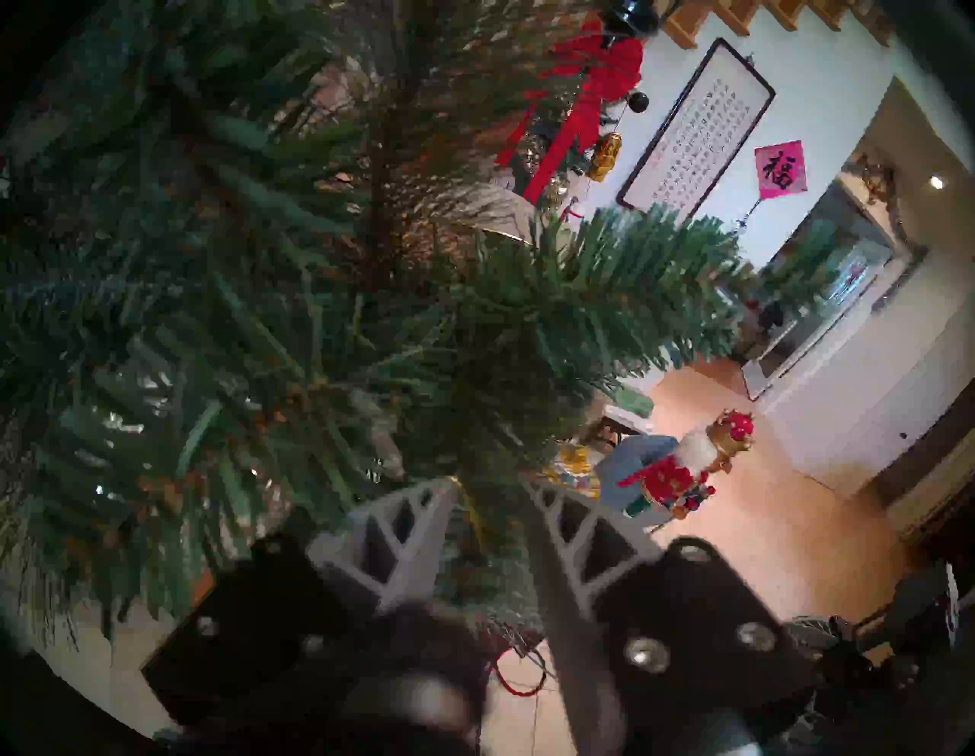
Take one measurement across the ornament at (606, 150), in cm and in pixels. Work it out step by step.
Physical size ≈ 12.3 cm
Edges: (595, 180), (614, 132)
Size in pixels = sqrt((614 - 595)^2 + (180 - 132)^2) = 52 px
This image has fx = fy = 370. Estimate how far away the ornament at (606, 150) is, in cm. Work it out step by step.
Depth = focal length * physical size / size in pixels = 370 * 12.3 / 52 = 87.5 cm
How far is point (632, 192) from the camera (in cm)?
135.9
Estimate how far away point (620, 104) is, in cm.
80.1
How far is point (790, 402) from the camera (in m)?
3.205
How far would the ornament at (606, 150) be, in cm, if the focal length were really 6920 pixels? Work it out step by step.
Depth = focal length * physical size / size in pixels = 6920 * 12.3 / 52 = 1636.8 cm
